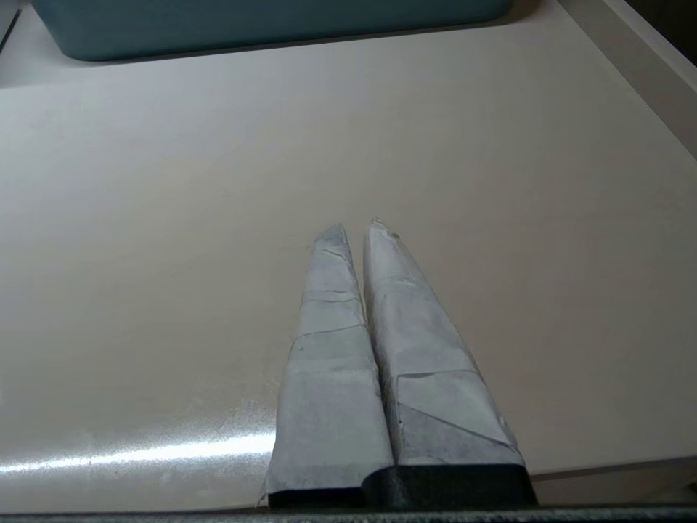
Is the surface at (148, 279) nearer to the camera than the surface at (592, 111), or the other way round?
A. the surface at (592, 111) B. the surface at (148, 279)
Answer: B
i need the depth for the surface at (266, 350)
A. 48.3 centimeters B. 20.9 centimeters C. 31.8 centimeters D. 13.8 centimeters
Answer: B
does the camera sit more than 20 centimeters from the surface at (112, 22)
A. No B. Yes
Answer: B
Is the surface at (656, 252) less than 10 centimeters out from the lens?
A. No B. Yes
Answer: A
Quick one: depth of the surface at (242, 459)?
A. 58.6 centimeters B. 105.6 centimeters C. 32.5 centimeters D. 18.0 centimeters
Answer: D
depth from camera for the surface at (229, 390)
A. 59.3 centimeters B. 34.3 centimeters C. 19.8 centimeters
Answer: C
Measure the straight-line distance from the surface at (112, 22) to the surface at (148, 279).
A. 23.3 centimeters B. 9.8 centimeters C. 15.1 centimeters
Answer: A
